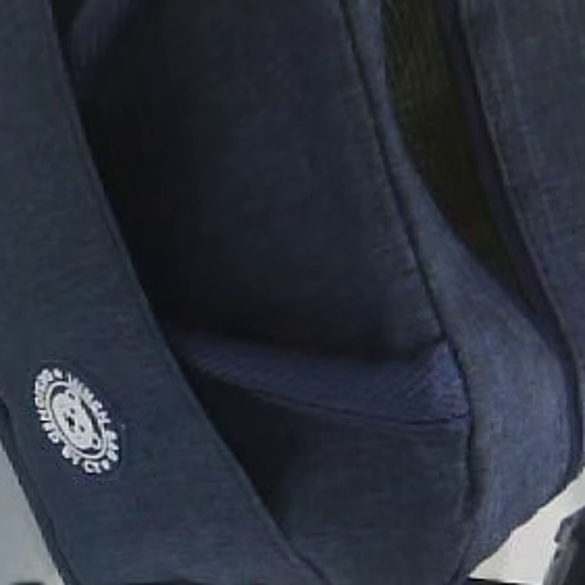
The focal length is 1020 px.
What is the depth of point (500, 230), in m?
0.242
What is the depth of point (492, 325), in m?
0.197
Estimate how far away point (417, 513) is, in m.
0.202
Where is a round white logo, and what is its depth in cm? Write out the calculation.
Location: (82, 421)
Edge pixels: (36, 377), (113, 465)
Apparent size = √((113 - 36)² + (465 - 377)²) = 117 px
Real size ≈ 3.1 cm
Depth = focal length · real size / apparent size = 1020 · 3.1 / 117 = 27.0 cm
